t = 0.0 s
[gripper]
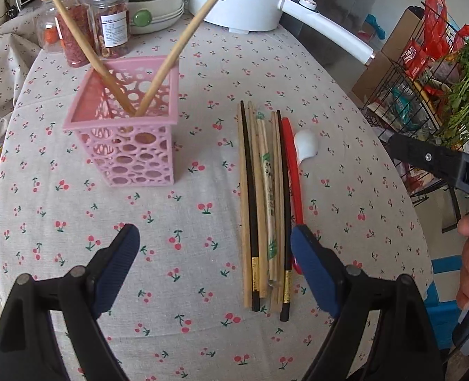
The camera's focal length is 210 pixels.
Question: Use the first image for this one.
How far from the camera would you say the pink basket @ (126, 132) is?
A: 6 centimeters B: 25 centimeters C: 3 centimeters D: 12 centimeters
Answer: D

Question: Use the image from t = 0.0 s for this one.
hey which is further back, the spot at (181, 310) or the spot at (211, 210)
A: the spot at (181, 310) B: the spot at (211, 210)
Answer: B

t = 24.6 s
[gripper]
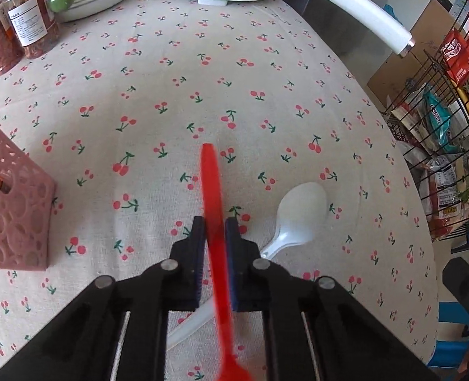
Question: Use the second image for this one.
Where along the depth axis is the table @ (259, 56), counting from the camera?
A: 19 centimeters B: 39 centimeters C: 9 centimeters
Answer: A

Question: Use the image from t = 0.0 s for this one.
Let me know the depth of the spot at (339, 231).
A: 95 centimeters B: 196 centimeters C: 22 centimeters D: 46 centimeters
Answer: C

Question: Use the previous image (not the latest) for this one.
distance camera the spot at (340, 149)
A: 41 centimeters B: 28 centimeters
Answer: B

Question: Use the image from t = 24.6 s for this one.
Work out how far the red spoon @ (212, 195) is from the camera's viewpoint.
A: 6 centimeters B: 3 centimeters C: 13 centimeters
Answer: C

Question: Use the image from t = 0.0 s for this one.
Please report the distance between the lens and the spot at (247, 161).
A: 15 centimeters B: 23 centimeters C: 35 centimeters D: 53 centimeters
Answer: B

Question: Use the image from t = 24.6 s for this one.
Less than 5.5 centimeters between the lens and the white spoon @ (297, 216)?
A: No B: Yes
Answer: A

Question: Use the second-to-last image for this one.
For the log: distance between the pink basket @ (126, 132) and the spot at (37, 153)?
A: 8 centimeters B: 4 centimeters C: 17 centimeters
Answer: C

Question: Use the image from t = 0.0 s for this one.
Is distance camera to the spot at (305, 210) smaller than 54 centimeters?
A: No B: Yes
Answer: B

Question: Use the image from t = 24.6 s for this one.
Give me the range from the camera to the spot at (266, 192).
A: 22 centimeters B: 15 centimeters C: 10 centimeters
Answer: B

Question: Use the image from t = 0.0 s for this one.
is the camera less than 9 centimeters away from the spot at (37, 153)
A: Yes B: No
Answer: B

